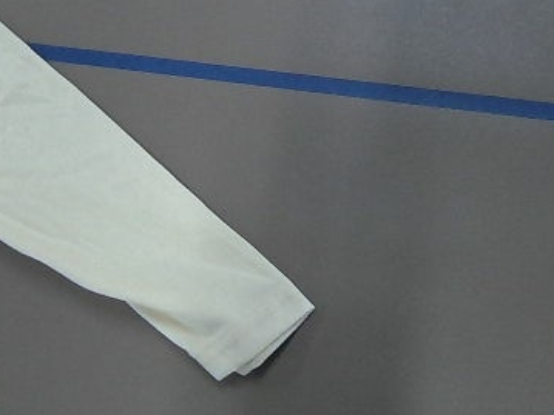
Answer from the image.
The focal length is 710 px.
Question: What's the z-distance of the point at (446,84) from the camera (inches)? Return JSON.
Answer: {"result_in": 15.7}

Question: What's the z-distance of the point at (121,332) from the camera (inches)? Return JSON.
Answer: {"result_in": 16.3}

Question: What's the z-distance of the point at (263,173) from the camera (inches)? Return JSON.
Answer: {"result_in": 16.3}

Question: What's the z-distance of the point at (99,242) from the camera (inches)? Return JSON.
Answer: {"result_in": 16.5}

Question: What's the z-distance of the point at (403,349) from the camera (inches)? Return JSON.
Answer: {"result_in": 15.1}

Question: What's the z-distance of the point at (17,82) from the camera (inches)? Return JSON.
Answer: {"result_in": 17.7}

